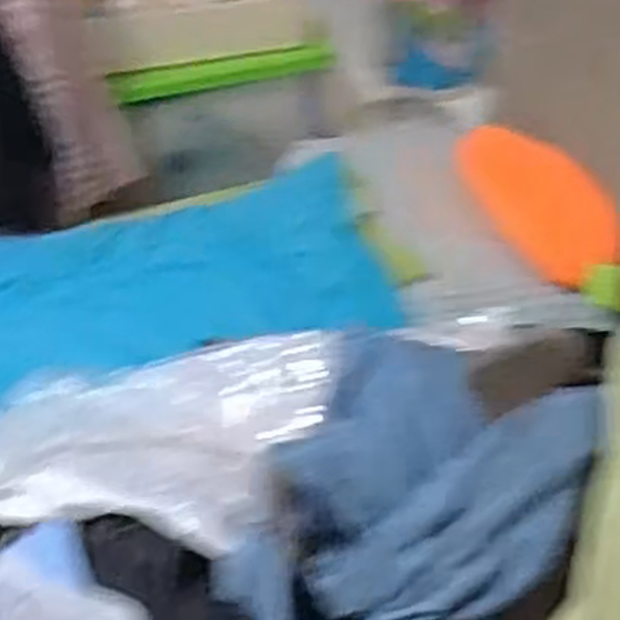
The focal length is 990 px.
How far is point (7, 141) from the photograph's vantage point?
1664 mm

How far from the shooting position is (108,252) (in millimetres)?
1636

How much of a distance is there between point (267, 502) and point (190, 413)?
226mm

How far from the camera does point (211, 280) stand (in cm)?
162.4

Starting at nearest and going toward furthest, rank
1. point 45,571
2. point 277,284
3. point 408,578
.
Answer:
point 408,578, point 45,571, point 277,284

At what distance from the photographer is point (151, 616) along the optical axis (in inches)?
35.46

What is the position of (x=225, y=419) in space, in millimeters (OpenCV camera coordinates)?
(-103, 133, 1199)

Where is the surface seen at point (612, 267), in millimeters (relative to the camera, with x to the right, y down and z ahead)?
(449, -61, 1501)

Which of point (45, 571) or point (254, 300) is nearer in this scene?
point (45, 571)

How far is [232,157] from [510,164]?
0.555 metres

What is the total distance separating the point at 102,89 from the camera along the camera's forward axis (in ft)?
5.940

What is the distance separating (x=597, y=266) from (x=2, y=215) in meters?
0.996

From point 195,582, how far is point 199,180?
3.768 ft

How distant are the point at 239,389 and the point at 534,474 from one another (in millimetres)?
516

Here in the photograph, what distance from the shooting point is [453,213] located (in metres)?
1.752

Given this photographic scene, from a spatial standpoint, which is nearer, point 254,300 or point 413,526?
point 413,526

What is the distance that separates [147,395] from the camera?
4.059ft

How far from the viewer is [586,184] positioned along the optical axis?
5.148 ft

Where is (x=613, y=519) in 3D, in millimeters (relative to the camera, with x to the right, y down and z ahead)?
(240, 166, 781)

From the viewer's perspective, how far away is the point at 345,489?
30.84 inches

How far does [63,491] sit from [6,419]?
19.6 cm

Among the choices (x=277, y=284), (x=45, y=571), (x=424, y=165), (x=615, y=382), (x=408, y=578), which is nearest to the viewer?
(x=408, y=578)

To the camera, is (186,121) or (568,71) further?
(186,121)
